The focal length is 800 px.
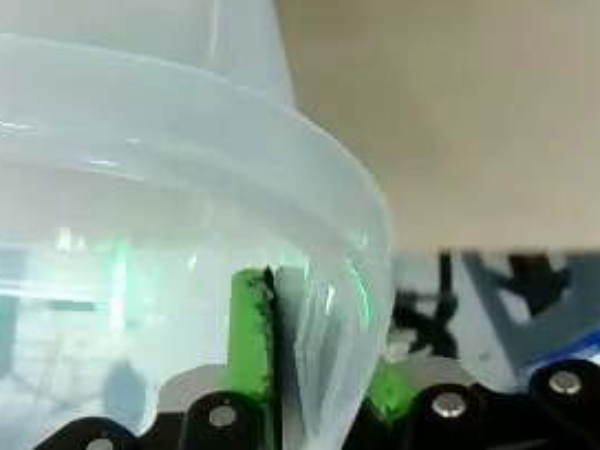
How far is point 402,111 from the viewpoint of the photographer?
0.820ft

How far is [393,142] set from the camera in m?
0.260

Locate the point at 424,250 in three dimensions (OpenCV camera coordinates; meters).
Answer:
(0.048, 0.010, 0.309)

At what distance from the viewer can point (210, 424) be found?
10.7cm

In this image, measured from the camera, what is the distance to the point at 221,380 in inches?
4.88

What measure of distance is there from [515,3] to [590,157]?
0.274 feet

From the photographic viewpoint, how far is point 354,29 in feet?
0.726

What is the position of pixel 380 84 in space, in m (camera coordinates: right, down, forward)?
(0.025, -0.042, 0.240)

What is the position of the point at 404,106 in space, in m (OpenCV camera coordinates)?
(0.033, -0.037, 0.248)

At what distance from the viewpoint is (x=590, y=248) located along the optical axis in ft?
1.065

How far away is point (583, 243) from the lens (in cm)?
32.0

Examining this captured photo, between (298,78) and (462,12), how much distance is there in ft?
0.170

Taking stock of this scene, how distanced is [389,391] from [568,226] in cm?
21.6

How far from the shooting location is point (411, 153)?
10.44 inches

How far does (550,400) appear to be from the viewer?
11.2cm
